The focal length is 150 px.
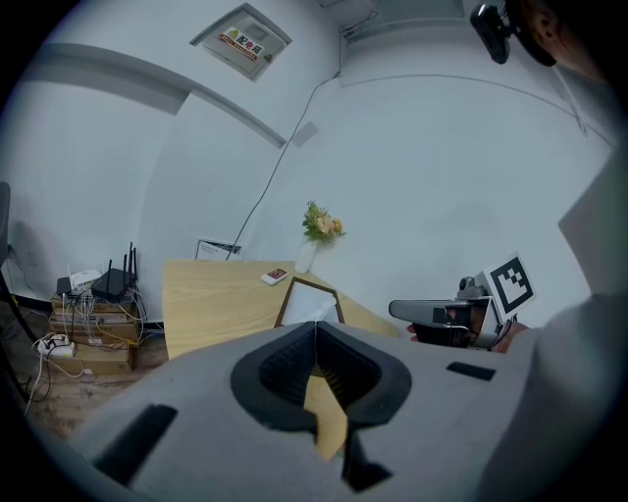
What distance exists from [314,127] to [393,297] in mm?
1103

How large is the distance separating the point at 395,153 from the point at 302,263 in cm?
67.1

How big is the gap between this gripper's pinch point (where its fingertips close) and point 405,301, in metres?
0.139

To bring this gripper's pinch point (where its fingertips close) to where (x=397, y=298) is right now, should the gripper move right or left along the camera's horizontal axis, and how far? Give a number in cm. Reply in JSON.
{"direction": "right", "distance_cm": 31.1}

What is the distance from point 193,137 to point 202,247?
24.69 inches

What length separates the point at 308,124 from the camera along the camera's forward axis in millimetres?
798

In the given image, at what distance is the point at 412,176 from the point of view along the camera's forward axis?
507mm

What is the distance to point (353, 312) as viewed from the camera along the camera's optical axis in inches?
20.49

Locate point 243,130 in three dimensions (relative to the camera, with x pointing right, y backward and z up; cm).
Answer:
(-41.3, -68.4, 71.0)

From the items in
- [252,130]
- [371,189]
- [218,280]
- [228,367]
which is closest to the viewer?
[228,367]

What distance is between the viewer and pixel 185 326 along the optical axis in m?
0.214

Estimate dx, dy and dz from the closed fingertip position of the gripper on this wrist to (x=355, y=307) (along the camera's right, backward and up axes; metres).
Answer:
(0.159, -0.449, -0.173)

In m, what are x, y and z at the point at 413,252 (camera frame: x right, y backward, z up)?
(0.369, -0.490, -0.006)

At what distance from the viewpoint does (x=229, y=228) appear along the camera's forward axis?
88.5 cm

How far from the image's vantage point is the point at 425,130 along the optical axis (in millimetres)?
470

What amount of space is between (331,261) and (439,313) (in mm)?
563

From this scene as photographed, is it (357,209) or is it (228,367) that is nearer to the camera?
(228,367)

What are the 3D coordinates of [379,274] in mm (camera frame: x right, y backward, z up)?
(261, -561, -93)

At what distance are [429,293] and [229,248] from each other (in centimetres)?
111.4

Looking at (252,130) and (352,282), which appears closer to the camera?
(352,282)

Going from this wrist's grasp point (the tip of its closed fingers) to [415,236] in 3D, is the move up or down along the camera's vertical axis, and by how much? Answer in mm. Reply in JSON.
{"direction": "up", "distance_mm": 106}

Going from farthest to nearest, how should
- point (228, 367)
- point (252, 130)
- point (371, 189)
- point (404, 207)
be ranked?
1. point (252, 130)
2. point (371, 189)
3. point (404, 207)
4. point (228, 367)

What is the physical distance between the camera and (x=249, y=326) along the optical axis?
0.291 metres

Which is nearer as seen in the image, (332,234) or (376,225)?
(376,225)

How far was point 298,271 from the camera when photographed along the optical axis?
69.6 centimetres

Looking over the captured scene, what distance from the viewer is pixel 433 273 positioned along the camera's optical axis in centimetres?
44.0

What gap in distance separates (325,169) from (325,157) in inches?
3.52
